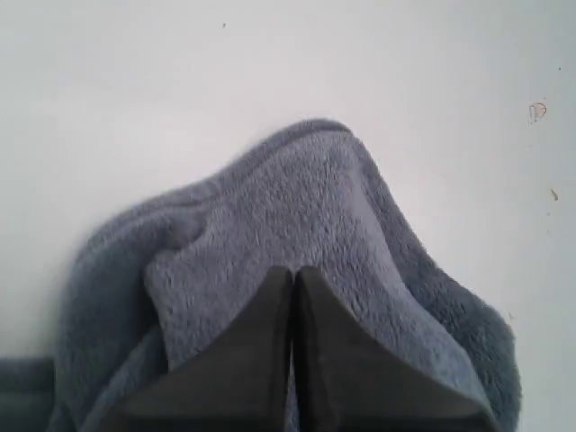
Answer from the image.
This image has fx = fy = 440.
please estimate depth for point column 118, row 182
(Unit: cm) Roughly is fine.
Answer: 27cm
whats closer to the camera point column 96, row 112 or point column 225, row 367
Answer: point column 225, row 367
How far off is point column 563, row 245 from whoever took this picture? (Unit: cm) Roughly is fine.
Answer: 33cm
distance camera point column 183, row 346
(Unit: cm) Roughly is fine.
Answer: 19cm
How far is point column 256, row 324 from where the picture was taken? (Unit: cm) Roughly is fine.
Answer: 8cm
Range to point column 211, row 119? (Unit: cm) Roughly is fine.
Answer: 30cm
